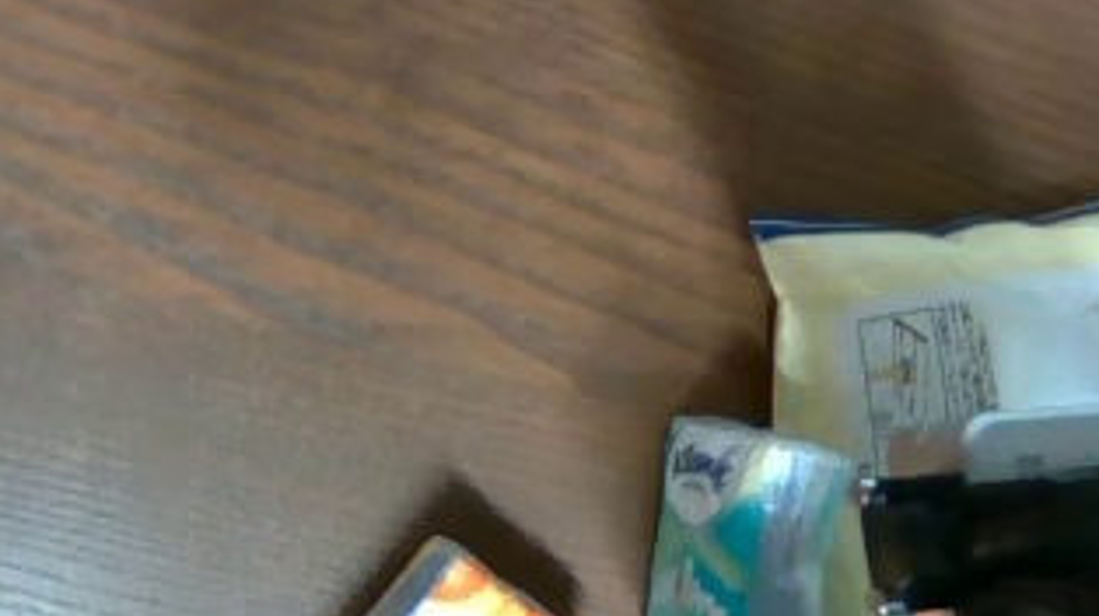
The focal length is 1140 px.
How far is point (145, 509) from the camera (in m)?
0.292
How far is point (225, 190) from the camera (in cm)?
29.6
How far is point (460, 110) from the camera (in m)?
0.308
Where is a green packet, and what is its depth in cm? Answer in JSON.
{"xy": [750, 484], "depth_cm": 27.4}
